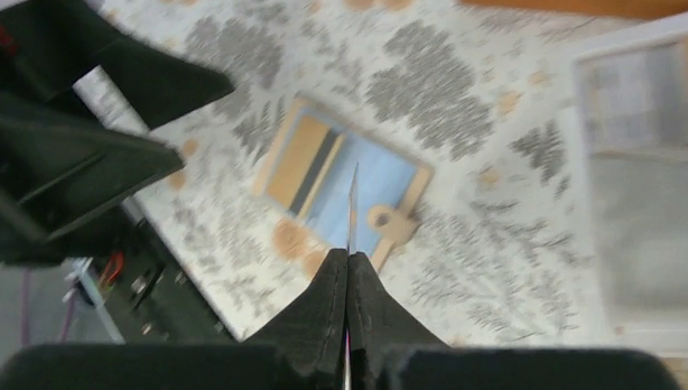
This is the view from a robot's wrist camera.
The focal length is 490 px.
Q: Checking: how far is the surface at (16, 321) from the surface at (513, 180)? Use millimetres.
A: 712 mm
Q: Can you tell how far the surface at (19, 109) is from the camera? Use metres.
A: 0.217 m
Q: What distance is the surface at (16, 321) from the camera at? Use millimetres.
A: 695 mm
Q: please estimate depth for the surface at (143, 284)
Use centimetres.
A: 54.7 cm
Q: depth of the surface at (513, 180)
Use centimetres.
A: 35.5 cm
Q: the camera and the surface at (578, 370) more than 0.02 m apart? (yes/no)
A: yes
